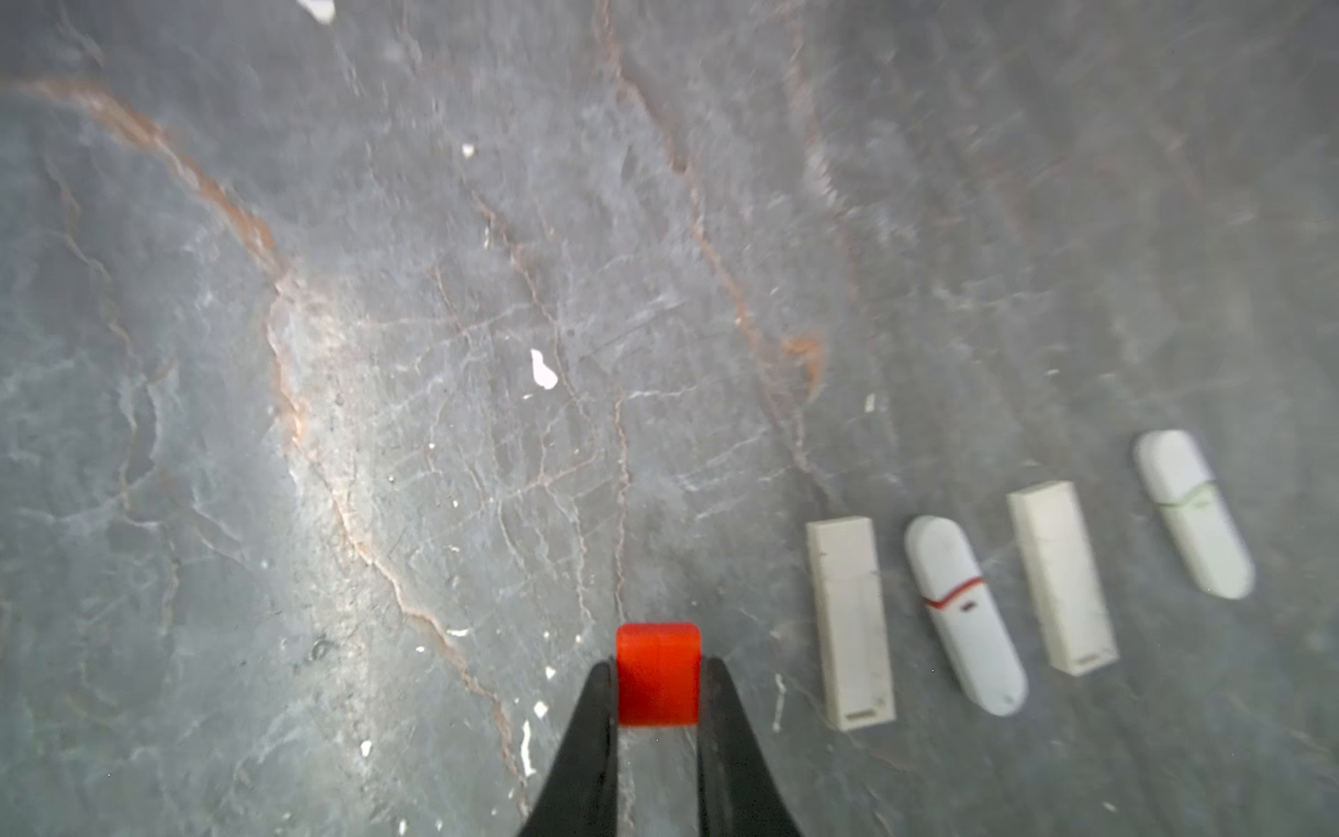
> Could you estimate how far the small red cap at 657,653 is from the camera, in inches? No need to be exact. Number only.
4
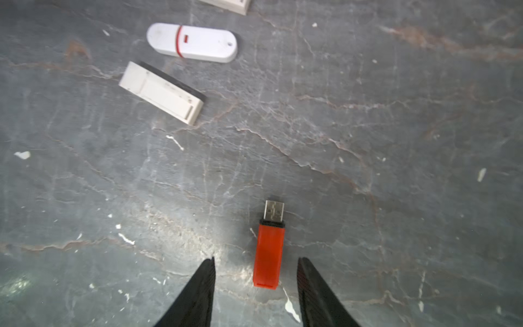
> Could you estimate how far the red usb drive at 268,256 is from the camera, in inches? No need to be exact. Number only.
5
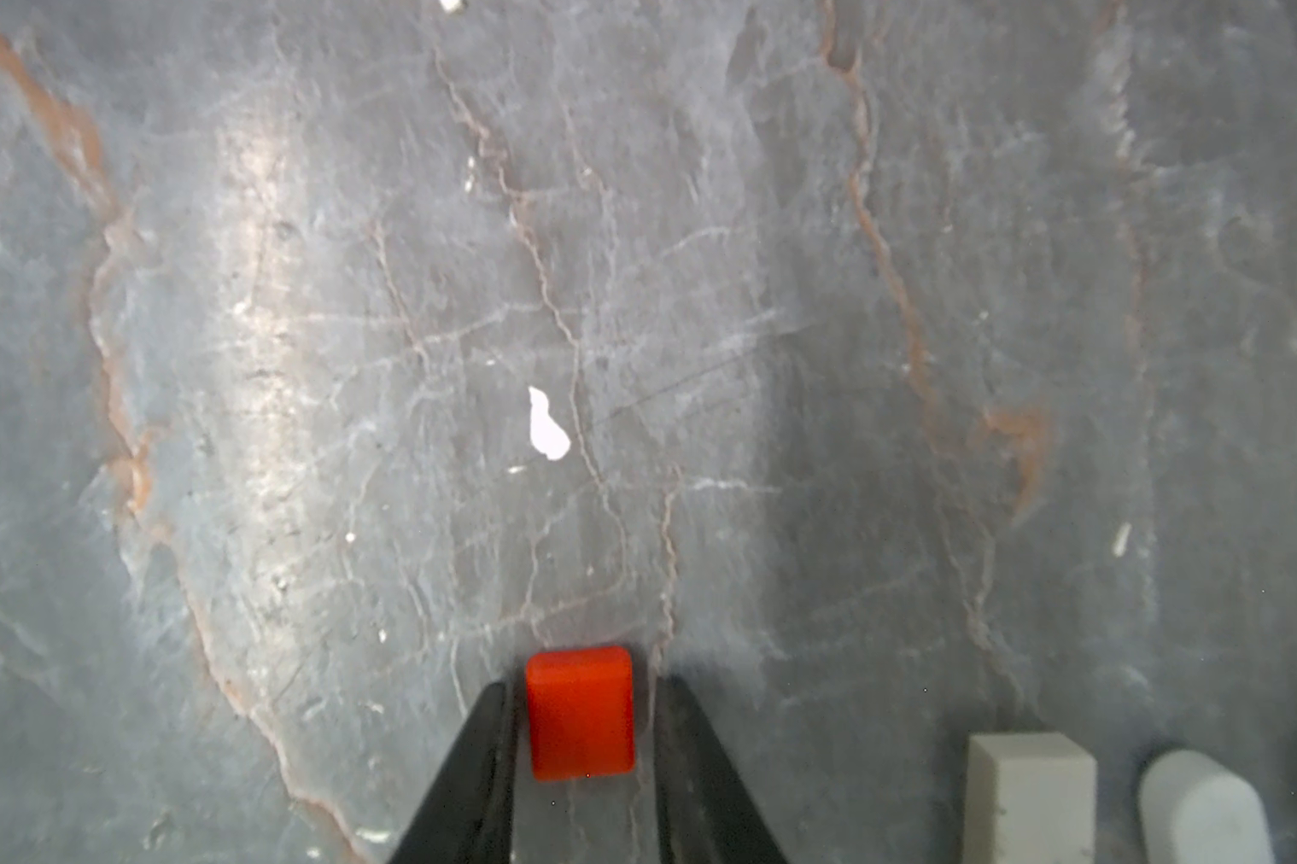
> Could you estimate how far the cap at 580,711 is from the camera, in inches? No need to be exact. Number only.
4
